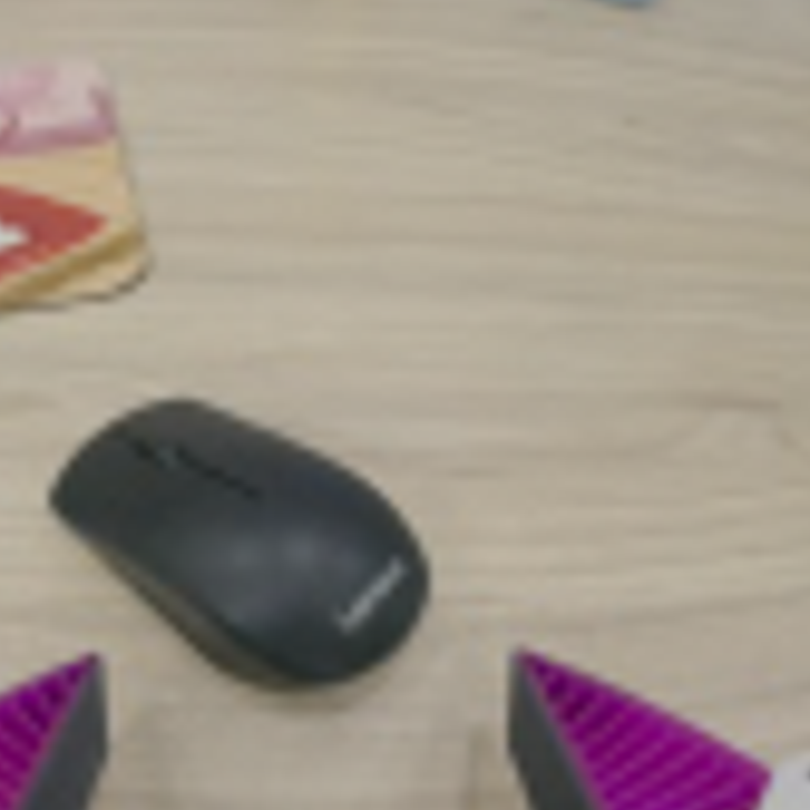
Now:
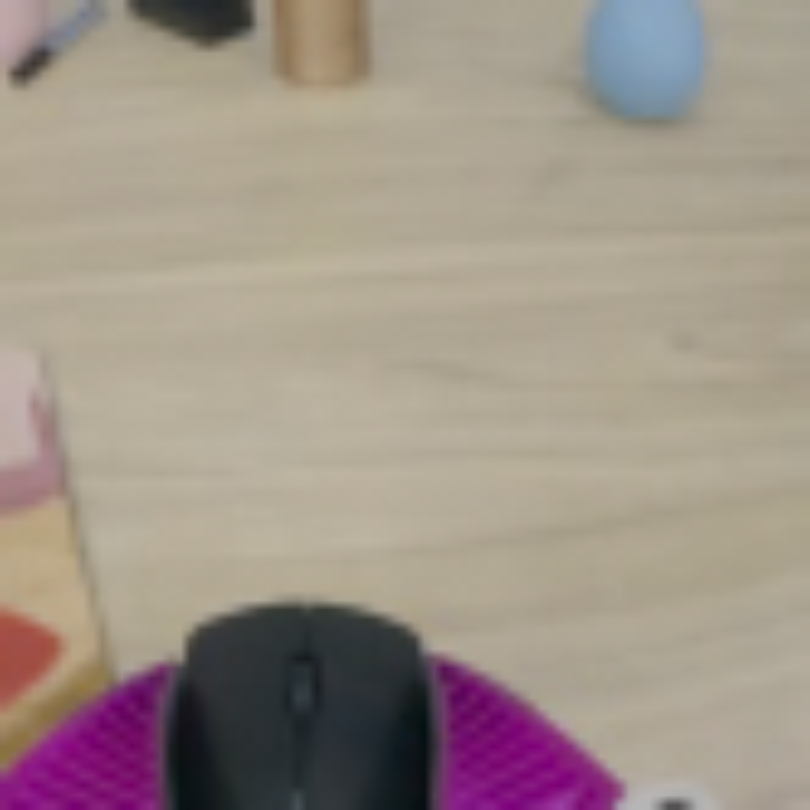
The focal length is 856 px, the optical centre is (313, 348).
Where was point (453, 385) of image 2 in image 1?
[438, 114]
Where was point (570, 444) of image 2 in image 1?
[531, 158]
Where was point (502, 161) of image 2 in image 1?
[492, 5]
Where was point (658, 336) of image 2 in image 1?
[610, 116]
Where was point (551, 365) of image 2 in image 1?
[519, 117]
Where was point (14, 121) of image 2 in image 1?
out of view
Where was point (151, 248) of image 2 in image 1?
[196, 19]
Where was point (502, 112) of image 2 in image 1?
out of view
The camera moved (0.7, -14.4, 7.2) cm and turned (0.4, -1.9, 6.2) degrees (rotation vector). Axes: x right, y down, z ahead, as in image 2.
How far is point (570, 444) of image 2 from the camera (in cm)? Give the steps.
Match in image 1: (531, 158)
Lens distortion: too large to triangulate
Depth ≈ 34.1 cm
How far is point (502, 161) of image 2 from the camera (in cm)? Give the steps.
Match in image 1: (492, 5)
Lens distortion: too large to triangulate
Depth ≈ 50.4 cm
